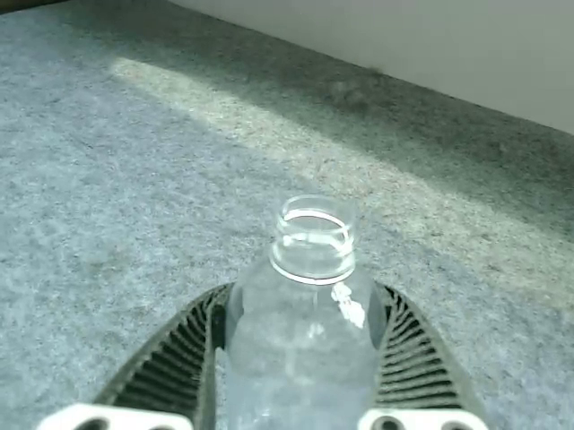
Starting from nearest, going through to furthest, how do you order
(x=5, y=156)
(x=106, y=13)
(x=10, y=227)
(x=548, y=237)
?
(x=10, y=227), (x=548, y=237), (x=5, y=156), (x=106, y=13)

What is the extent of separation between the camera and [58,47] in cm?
46.3

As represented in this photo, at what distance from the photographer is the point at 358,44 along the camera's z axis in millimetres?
464

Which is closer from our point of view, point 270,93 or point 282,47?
point 270,93

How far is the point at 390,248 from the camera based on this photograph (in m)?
0.26

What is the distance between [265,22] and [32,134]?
0.32m

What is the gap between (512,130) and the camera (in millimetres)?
381

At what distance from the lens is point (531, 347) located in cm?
21.4

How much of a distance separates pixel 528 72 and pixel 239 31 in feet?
1.14

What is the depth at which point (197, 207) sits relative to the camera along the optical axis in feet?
0.91

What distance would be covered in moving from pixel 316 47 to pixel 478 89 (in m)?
0.20

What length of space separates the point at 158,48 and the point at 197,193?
275 mm

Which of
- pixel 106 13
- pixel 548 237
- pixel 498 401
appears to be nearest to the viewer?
pixel 498 401

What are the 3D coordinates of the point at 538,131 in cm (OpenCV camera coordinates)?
(22.7, -8.0, 38.2)

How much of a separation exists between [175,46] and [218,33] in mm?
66

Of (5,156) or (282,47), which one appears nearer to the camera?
(5,156)

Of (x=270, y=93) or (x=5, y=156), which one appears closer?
(x=5, y=156)

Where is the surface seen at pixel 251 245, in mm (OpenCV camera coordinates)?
(-29, 19, 255)

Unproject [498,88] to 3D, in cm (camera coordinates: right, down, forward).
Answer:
(19.8, -12.6, 40.0)

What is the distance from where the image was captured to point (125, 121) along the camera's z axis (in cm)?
35.4

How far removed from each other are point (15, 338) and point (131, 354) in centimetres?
5.9

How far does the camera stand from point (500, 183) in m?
0.32

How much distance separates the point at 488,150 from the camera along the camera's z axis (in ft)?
1.16
